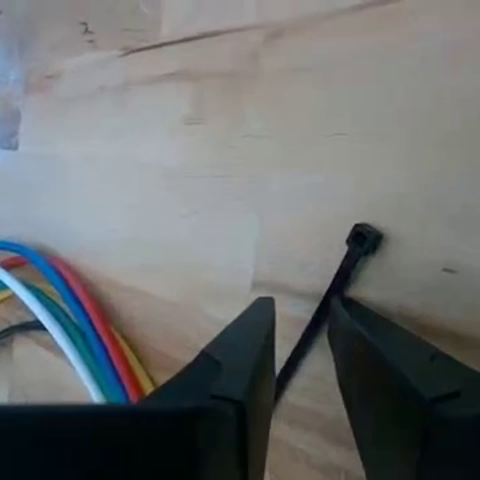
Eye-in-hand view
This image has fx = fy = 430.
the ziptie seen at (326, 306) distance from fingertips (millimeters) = 18
